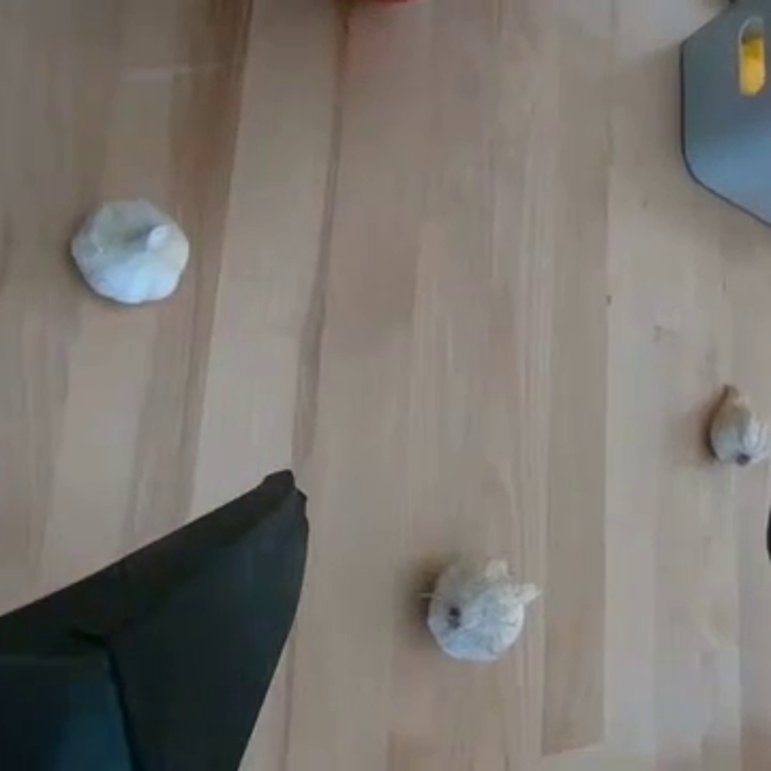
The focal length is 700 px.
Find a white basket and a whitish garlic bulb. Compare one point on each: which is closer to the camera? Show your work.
White basket: pixel (739, 135), depth ≈ 47.2 cm
Whitish garlic bulb: pixel (476, 602), depth ≈ 29.5 cm
Depths: 29.5 < 47.2
Closer: whitish garlic bulb
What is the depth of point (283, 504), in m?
0.093
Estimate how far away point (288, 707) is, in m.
0.275
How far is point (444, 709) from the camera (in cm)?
32.0
